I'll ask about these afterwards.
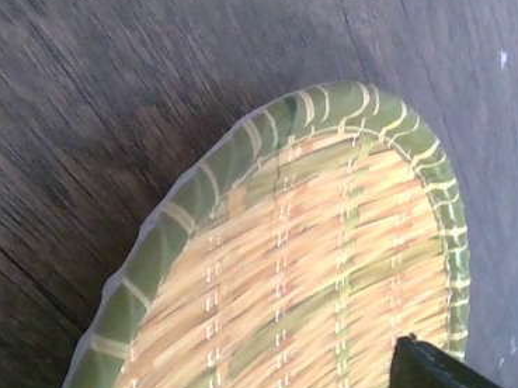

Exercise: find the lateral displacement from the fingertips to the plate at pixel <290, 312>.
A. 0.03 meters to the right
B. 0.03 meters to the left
A
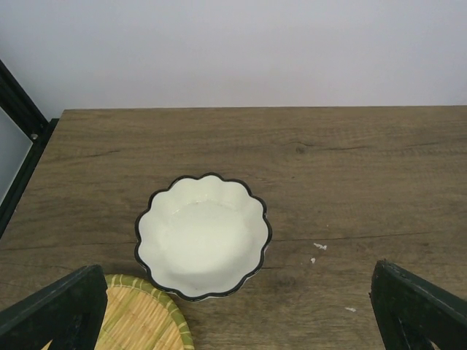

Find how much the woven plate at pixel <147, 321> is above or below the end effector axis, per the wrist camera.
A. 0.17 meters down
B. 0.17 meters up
A
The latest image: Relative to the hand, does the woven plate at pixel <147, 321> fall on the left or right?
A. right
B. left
B
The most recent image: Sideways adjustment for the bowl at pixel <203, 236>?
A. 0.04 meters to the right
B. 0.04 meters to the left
B
